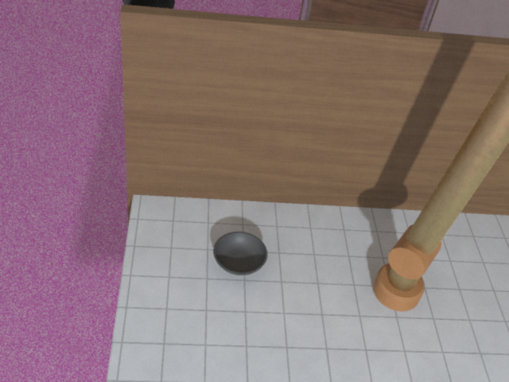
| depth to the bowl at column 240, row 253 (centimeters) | 102.9 |
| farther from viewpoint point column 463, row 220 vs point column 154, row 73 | point column 463, row 220 |
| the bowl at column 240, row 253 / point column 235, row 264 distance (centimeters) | 2.6 |
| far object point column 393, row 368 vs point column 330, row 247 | point column 330, row 247 |
